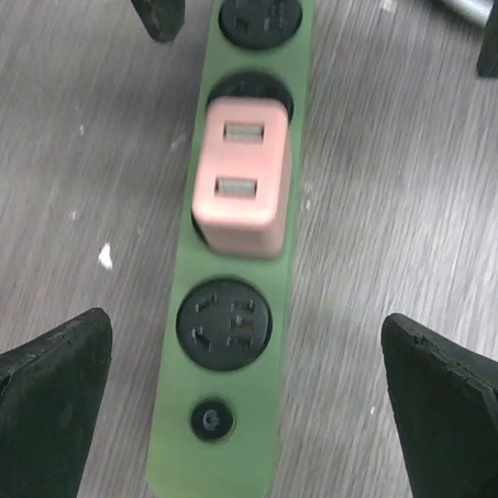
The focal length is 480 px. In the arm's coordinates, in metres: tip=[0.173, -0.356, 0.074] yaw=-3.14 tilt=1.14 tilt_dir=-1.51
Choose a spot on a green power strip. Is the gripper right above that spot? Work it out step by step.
Green power strip: at (207, 475)
Where the gripper would land: (256, 334)
Error right in the picture ≈ -0.018 m
Error up in the picture ≈ -0.050 m
Picture right, in the arm's axes = (cos(yaw), sin(yaw)) = (cos(-3.14), sin(-3.14)) = (-1.000, -0.002)
Picture up, in the arm's axes = (-sin(yaw), cos(yaw)) = (0.002, -1.000)
Move = error right × picture right + error up × picture up = -0.018 × (-1.000, -0.002) + (-0.050) × (0.002, -1.000) = (0.018, 0.050) m
Target = tip + move = (0.173, -0.356) + (0.018, 0.050) = (0.191, -0.306) m
Length of the move = √(0.018² + 0.050²) = 0.053 m
Lined up (within 0.02 m)? 0.053 ≥ 0.02, so no
